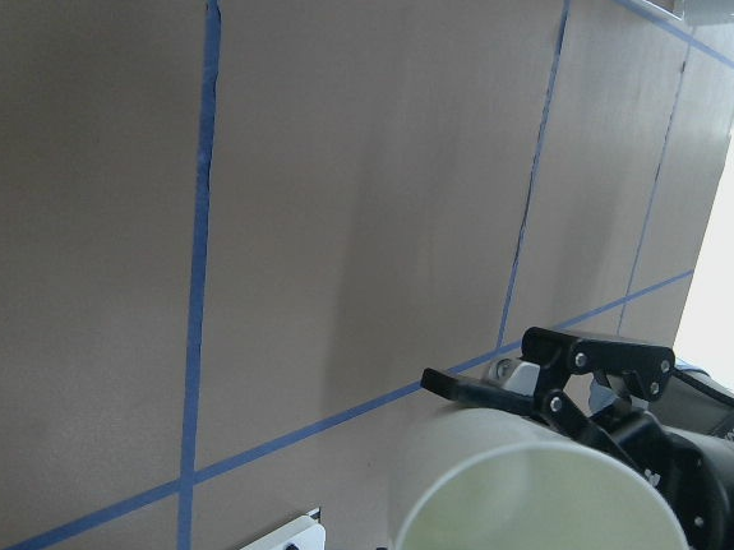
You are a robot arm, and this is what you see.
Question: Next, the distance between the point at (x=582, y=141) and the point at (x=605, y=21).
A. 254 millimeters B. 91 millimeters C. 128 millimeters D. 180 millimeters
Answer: C

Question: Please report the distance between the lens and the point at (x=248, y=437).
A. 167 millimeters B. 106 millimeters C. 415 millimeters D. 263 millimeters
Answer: C

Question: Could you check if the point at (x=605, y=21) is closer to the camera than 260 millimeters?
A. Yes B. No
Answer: B

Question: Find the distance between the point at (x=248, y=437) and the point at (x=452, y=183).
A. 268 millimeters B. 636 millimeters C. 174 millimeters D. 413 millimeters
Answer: A

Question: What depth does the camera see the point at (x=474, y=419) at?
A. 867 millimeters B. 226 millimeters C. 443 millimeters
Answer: B

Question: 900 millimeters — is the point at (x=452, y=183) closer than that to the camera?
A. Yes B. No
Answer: A

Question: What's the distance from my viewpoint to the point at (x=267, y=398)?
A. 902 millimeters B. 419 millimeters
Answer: B

